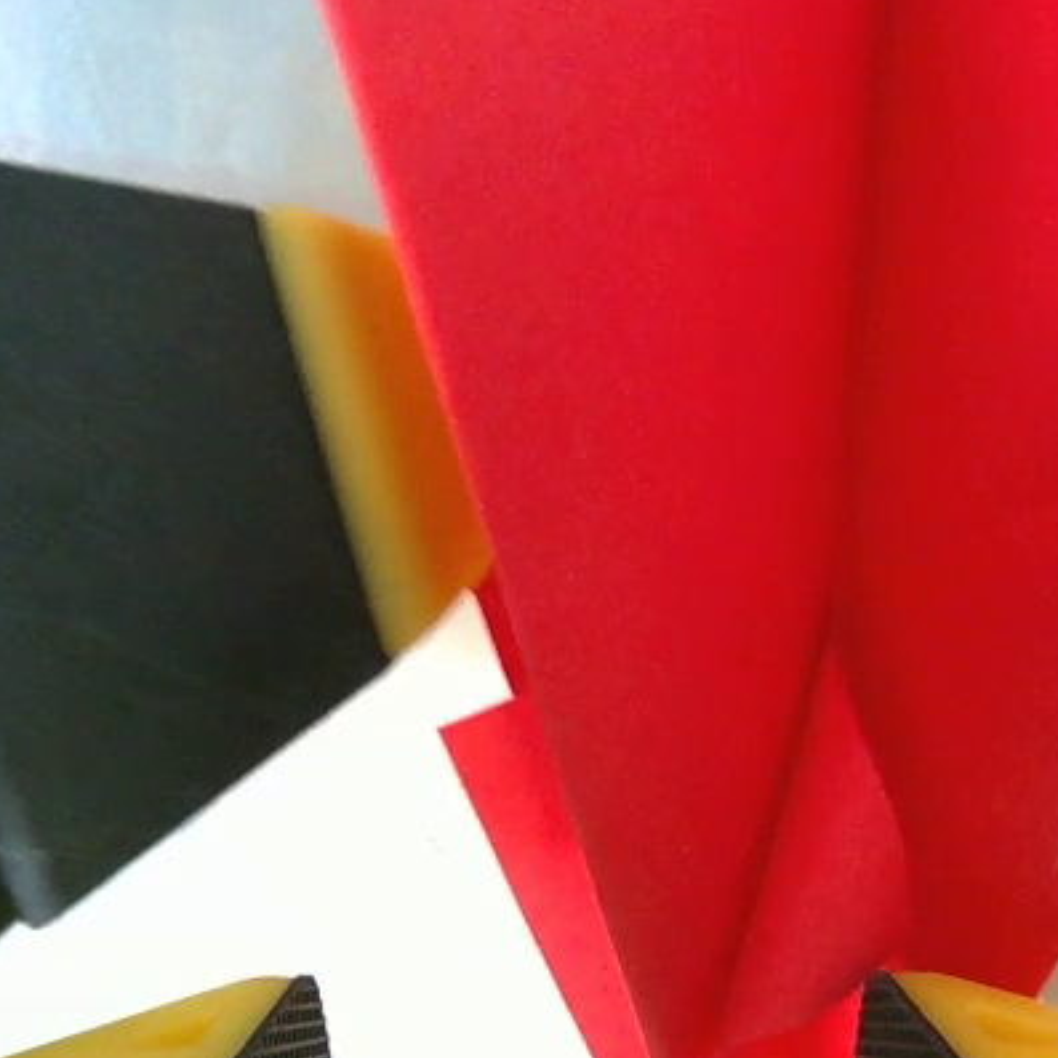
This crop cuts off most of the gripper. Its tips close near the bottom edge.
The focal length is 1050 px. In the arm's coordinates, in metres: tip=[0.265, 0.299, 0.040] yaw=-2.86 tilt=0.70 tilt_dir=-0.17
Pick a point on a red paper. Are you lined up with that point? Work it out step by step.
Red paper: pixel (944, 350)
Spot straight below the gripper: (667, 971)
Gap right in the picture ≈ 0.020 m
Gap up in the picture ≈ 0.059 m
Picture right, in the arm's axes = (cos(yaw), sin(yaw)) = (cos(-2.86), sin(-2.86)) = (-0.961, -0.278)
Picture up, in the arm's axes = (-sin(yaw), cos(yaw)) = (0.278, -0.961)
Move = gap right × picture right + gap up × picture up = 0.020 × (-0.961, -0.278) + 0.059 × (0.278, -0.961) = (-0.003, -0.062) m
Goal = tip + move = (0.265, 0.299) + (-0.003, -0.062) = (0.262, 0.237) m
Distance to move = √((-0.003)² + (-0.062)²) = 0.062 m
Lined up (within 0.02 m)? 0.062 ≥ 0.02, so no
